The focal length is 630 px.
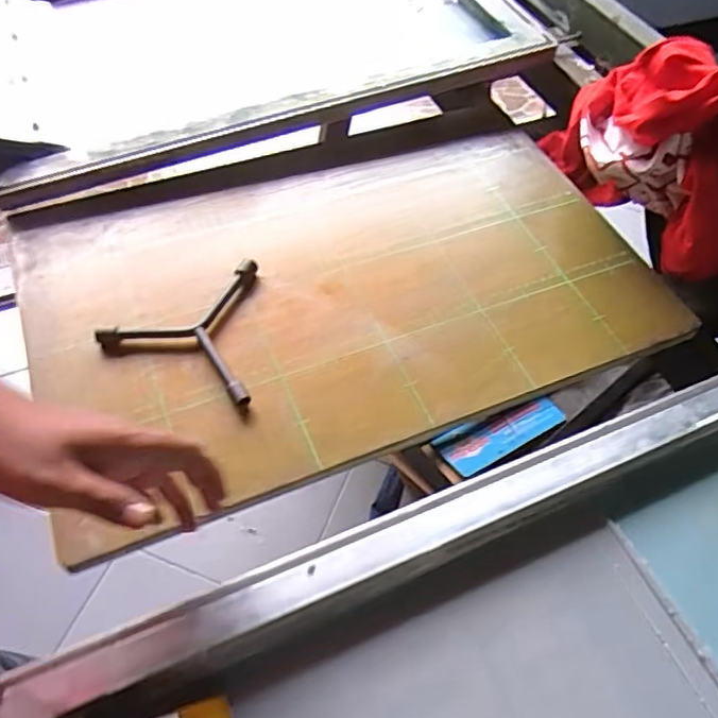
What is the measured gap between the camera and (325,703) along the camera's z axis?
0.401 m

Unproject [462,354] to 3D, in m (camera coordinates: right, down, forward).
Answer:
(0.095, -0.004, 0.572)

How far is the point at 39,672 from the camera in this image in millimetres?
385

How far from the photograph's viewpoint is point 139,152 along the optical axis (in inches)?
26.38

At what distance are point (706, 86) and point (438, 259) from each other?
11.09 inches

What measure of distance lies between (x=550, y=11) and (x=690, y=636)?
34.82 inches

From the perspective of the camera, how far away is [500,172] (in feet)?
2.361

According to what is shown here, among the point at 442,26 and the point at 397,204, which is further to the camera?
the point at 442,26

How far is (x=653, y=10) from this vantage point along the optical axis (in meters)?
1.131

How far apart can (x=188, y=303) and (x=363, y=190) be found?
9.26 inches

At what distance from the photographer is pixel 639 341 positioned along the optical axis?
587 millimetres

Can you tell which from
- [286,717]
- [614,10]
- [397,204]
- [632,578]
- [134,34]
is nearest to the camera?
[286,717]

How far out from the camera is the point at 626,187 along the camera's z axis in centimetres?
69.9

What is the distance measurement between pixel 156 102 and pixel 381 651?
1.040 meters

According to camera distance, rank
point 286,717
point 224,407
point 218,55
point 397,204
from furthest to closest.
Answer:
point 218,55 → point 397,204 → point 224,407 → point 286,717

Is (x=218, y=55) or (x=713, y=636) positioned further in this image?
(x=218, y=55)

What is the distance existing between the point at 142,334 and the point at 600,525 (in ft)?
1.363

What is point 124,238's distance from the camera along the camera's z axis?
2.107ft

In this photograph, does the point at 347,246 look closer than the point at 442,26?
Yes

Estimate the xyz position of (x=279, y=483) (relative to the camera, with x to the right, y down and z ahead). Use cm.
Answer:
(-6.2, 9.8, 49.4)

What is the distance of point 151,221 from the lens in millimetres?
665

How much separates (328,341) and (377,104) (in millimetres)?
353

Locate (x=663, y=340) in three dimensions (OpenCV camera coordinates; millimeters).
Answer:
(289, -18, 589)
